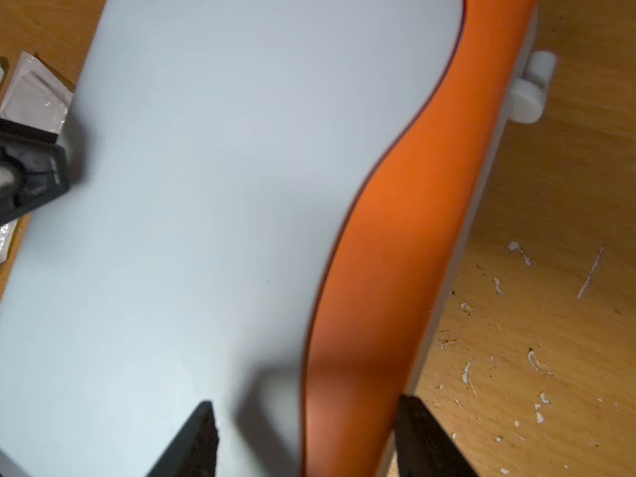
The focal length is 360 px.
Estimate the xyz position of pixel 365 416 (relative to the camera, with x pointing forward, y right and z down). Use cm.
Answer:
(9.9, 1.2, 4.4)

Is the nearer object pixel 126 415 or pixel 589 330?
pixel 126 415

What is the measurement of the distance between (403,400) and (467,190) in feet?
0.180

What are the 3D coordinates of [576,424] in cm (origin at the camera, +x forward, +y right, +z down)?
(21.7, 14.5, 9.7)

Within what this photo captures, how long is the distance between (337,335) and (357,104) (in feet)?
0.202

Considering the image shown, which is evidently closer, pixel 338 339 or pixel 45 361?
pixel 338 339

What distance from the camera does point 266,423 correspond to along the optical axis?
10.5cm

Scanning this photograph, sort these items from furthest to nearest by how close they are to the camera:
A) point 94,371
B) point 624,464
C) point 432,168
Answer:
1. point 624,464
2. point 94,371
3. point 432,168

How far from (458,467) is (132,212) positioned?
115 millimetres

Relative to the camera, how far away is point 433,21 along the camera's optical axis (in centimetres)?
10.0

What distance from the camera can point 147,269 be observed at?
0.385ft

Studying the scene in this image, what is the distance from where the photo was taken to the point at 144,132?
121 millimetres

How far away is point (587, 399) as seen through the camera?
8.51 inches

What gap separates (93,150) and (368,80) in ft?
0.335

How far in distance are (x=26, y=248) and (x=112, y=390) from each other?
0.065 m

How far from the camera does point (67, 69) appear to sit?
341 mm

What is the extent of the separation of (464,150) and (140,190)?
10.4 centimetres

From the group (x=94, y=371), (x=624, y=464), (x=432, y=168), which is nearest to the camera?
(x=432, y=168)

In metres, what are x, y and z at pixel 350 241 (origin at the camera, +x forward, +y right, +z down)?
(0.101, 0.009, 0.000)

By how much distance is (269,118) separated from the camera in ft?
0.356

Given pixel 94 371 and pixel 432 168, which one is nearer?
pixel 432 168

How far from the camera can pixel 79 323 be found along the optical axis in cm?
12.4

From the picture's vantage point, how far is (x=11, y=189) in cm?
11.6
